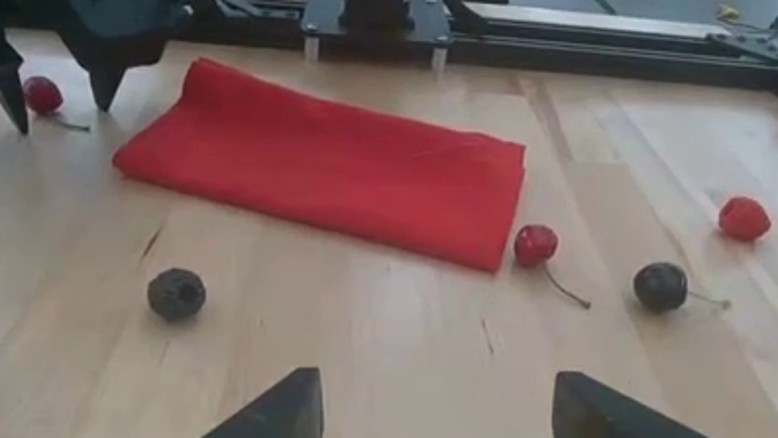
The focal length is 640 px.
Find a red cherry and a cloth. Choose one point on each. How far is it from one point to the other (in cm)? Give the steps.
Red cherry: pixel (743, 215), depth ≈ 37.6 cm
Cloth: pixel (399, 181), depth ≈ 37.4 cm
Difference in the image plane ≈ 20.4 cm
Depth difference = 37.6 − 37.4 = 0.2 cm
Total distance = √(difference in the image plane² + depth difference²) = √(20.4² + 0.2²) = 20.4 cm
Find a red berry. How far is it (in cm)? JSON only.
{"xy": [533, 240], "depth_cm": 33.2}
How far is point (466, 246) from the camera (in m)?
0.337
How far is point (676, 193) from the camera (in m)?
0.423
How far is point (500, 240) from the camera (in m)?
0.345
